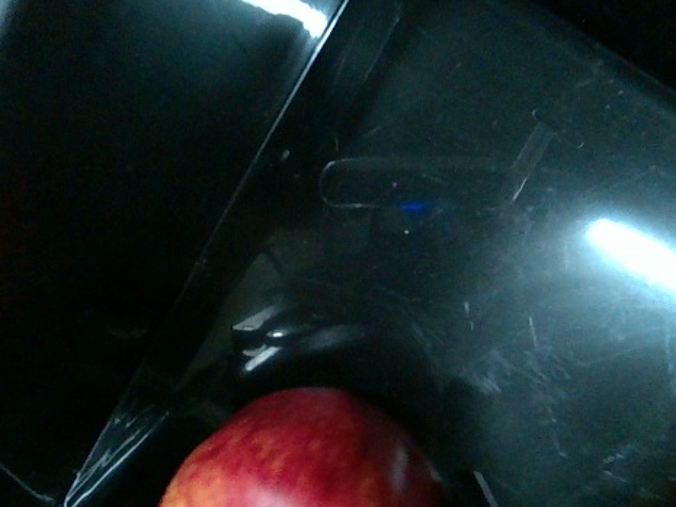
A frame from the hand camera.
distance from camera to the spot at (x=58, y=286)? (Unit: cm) 11.1 cm.
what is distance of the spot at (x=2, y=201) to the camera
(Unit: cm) 8.3 cm.
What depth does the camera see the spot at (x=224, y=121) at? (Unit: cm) 13.7 cm.
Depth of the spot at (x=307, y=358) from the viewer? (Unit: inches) 6.7 in.
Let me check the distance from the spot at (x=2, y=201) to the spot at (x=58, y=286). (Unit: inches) 1.3 in.
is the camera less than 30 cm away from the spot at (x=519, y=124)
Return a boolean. True
